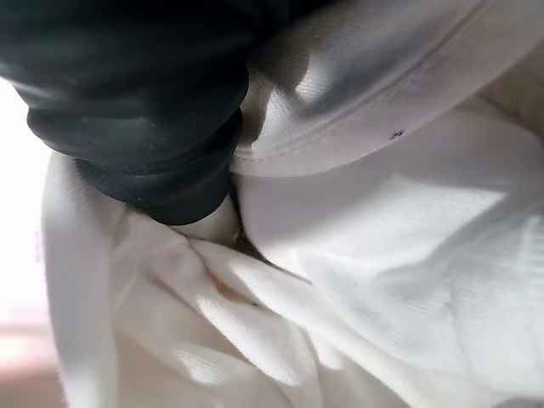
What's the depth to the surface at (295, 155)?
6.5 cm
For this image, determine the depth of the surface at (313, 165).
6.7 cm
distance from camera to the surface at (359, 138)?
6.1 cm
